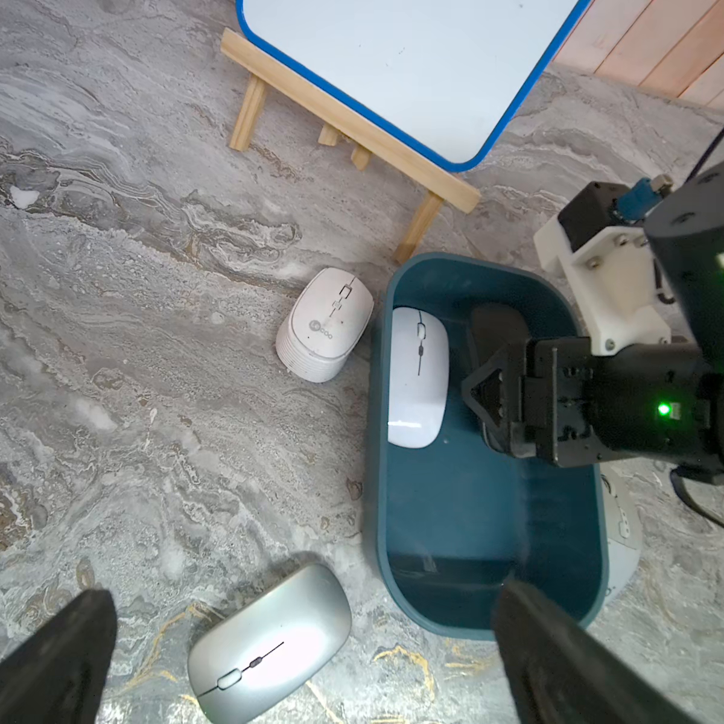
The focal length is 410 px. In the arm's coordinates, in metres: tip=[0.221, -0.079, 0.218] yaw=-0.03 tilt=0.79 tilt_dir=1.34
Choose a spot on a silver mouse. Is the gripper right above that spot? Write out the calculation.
Silver mouse: at (253, 659)
Where the gripper would land: (250, 534)
Offset right in the picture: about 0.004 m
Offset up in the picture: about -0.068 m
Picture right, in the arm's axes = (cos(yaw), sin(yaw)) = (cos(-0.03), sin(-0.03)) = (1.000, -0.030)
Picture up, in the arm's axes = (-sin(yaw), cos(yaw)) = (0.030, 1.000)
Move = offset right * picture right + offset up * picture up = 0.004 * (1.000, -0.030) + (-0.068) * (0.030, 1.000) = (0.002, -0.068) m
New position = tip + move = (0.221, -0.079) + (0.002, -0.068) = (0.223, -0.147) m
Length of the move = sqrt(0.002^2 + (-0.068)^2) = 0.068 m
Lined up (within 0.02 m)? 0.068 >= 0.02, so no
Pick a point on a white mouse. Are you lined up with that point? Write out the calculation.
White mouse: at (418, 375)
Where the gripper would land: (250, 534)
Offset right in the picture: about 0.121 m
Offset up in the picture: about 0.106 m
Picture right, in the arm's axes = (cos(yaw), sin(yaw)) = (cos(-0.03), sin(-0.03)) = (1.000, -0.030)
Picture up, in the arm's axes = (-sin(yaw), cos(yaw)) = (0.030, 1.000)
Move = offset right * picture right + offset up * picture up = 0.121 * (1.000, -0.030) + 0.106 * (0.030, 1.000) = (0.124, 0.102) m
New position = tip + move = (0.221, -0.079) + (0.124, 0.102) = (0.345, 0.023) m
Length of the move = sqrt(0.124^2 + 0.102^2) = 0.161 m
Lined up (within 0.02 m)? 0.161 >= 0.02, so no
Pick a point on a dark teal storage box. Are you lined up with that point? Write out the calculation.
Dark teal storage box: at (474, 516)
Where the gripper would land: (250, 534)
Offset right in the picture: about 0.175 m
Offset up in the picture: about 0.009 m
Picture right, in the arm's axes = (cos(yaw), sin(yaw)) = (cos(-0.03), sin(-0.03)) = (1.000, -0.030)
Picture up, in the arm's axes = (-sin(yaw), cos(yaw)) = (0.030, 1.000)
Move = offset right * picture right + offset up * picture up = 0.175 * (1.000, -0.030) + 0.009 * (0.030, 1.000) = (0.175, 0.004) m
New position = tip + move = (0.221, -0.079) + (0.175, 0.004) = (0.396, -0.075) m
Length of the move = sqrt(0.175^2 + 0.004^2) = 0.175 m
Lined up (within 0.02 m)? 0.175 >= 0.02, so no
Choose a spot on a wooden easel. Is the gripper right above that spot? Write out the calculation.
Wooden easel: at (345, 124)
Where the gripper would land: (250, 534)
Offset right in the picture: about 0.054 m
Offset up in the picture: about 0.268 m
Picture right, in the arm's axes = (cos(yaw), sin(yaw)) = (cos(-0.03), sin(-0.03)) = (1.000, -0.030)
Picture up, in the arm's axes = (-sin(yaw), cos(yaw)) = (0.030, 1.000)
Move = offset right * picture right + offset up * picture up = 0.054 * (1.000, -0.030) + 0.268 * (0.030, 1.000) = (0.062, 0.266) m
New position = tip + move = (0.221, -0.079) + (0.062, 0.266) = (0.283, 0.187) m
Length of the move = sqrt(0.062^2 + 0.266^2) = 0.273 m
Lined up (within 0.02 m)? 0.273 >= 0.02, so no
